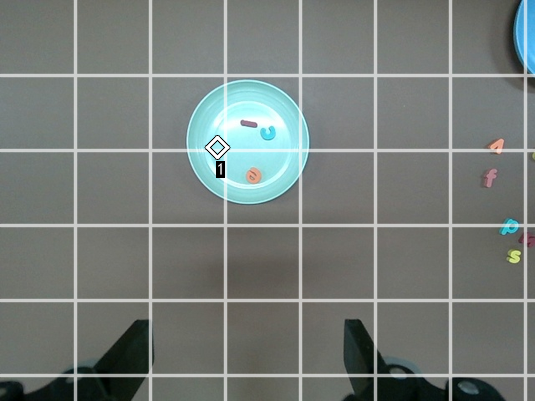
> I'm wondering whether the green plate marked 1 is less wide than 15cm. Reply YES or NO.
NO
